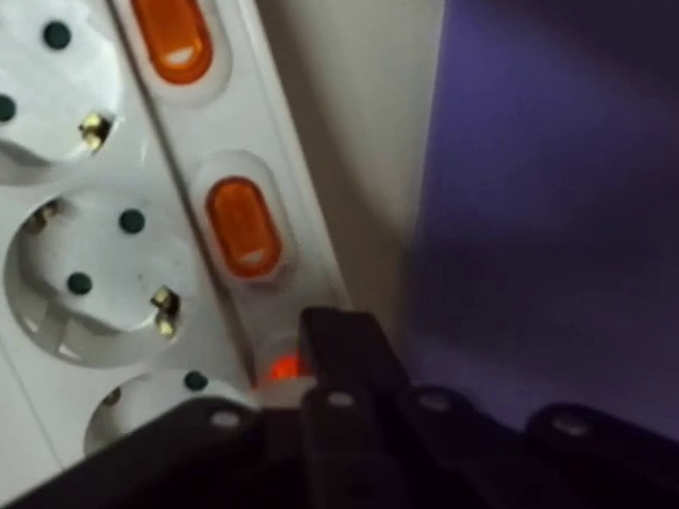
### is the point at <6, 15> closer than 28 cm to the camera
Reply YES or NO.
YES

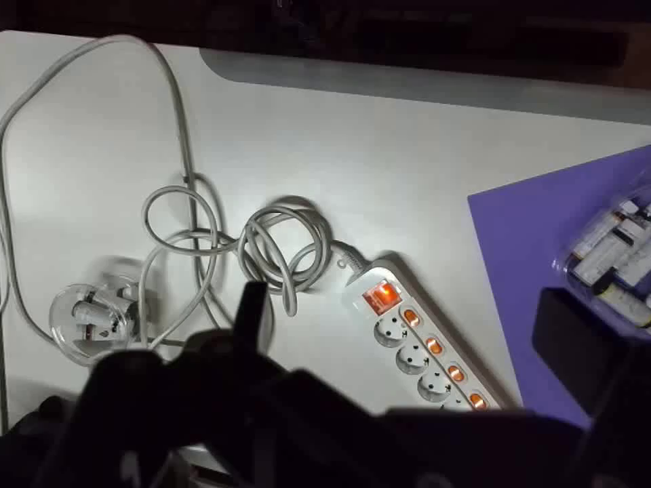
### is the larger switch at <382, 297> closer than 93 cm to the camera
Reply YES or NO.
YES

